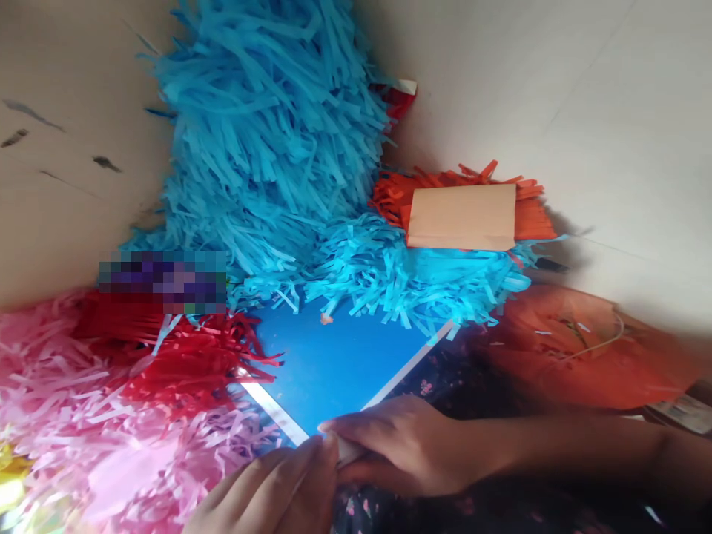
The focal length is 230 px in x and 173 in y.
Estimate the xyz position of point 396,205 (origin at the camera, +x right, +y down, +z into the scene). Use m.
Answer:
(0.081, -0.163, 0.471)

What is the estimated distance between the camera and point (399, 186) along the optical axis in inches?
18.38

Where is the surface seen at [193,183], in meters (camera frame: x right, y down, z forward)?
(-0.262, -0.178, 0.372)

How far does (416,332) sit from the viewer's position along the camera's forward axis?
1.207 ft

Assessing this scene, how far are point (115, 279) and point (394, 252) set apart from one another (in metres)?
0.473

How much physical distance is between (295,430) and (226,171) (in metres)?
0.498

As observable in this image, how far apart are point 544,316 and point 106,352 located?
930mm

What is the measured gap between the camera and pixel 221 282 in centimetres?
43.3

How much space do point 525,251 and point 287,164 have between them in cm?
41.5

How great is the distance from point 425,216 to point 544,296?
1.416 ft

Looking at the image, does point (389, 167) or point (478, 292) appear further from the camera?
point (389, 167)

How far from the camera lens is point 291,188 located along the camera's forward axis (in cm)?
35.7

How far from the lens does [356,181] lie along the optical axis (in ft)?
1.363

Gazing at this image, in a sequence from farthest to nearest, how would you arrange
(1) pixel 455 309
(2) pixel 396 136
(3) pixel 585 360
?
1. (3) pixel 585 360
2. (2) pixel 396 136
3. (1) pixel 455 309

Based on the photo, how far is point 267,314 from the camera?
0.425 metres

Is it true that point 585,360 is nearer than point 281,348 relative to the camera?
No

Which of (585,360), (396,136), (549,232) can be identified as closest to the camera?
(549,232)

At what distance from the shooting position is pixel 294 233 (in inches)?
16.42

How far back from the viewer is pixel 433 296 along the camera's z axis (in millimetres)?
369

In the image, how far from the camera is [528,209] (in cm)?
40.9

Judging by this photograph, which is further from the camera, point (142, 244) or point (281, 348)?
point (142, 244)

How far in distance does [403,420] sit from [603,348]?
0.623 m

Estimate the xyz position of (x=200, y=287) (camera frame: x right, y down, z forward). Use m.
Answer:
(-0.283, 0.049, 0.420)
